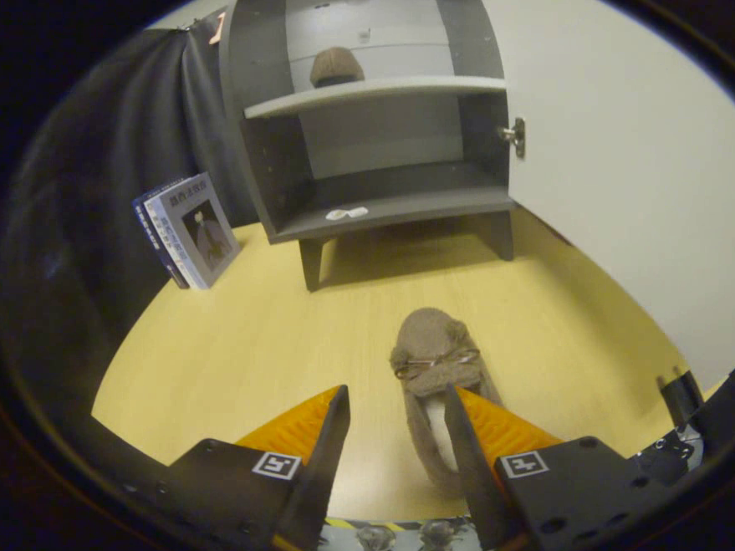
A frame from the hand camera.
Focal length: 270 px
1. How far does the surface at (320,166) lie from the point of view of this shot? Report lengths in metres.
Approx. 0.553 m.
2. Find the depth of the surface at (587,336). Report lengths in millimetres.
Approx. 258 mm.
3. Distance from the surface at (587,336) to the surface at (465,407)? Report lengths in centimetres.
Approx. 27.7 cm.
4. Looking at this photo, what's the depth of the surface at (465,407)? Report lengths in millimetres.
Approx. 108 mm.
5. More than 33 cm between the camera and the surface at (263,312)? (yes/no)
Yes.
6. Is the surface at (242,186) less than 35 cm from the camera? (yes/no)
No.
